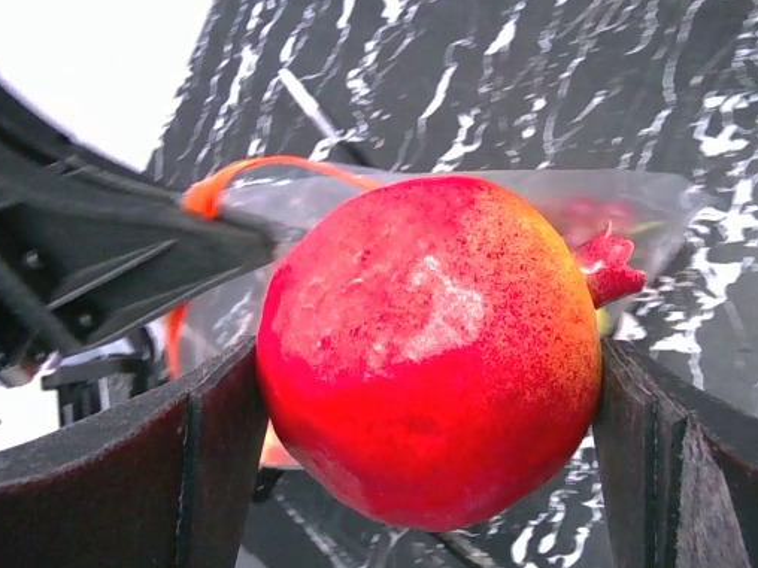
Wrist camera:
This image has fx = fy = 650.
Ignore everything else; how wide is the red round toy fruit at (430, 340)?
6.7 cm.
